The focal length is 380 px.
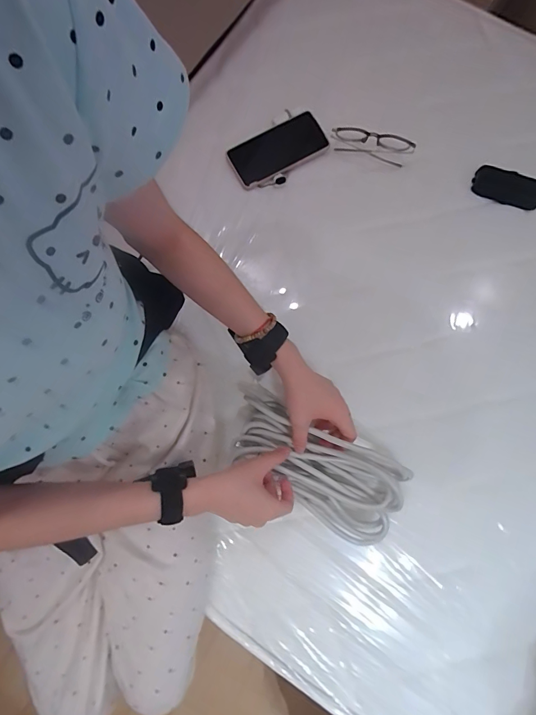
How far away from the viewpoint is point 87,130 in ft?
0.598

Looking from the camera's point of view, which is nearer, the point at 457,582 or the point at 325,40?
the point at 457,582

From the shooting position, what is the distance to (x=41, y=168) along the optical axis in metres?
0.170

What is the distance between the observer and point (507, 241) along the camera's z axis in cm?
64.5

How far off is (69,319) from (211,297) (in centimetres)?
19.4

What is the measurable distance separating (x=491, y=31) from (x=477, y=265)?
605 millimetres

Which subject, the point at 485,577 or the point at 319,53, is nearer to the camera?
the point at 485,577

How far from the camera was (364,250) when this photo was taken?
1.996ft

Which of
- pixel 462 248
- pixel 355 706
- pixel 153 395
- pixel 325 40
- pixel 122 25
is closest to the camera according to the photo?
pixel 122 25

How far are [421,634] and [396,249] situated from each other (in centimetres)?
54.5

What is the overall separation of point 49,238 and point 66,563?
1.499 feet

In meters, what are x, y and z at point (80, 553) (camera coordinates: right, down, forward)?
(-0.234, 0.245, 0.476)

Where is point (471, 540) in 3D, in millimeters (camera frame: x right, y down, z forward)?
(277, 249, 519)

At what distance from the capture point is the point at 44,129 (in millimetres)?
163

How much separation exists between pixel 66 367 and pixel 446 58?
3.109ft

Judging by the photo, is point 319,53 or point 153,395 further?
point 319,53

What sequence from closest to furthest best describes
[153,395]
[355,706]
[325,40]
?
1. [153,395]
2. [355,706]
3. [325,40]

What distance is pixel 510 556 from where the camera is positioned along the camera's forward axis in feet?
1.686

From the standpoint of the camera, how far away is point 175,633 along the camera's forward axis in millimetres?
464

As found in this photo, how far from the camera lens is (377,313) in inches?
23.06

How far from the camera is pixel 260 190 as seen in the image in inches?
25.52

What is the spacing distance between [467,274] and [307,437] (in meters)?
0.389

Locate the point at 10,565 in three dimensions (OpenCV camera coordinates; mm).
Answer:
(-305, 246, 450)
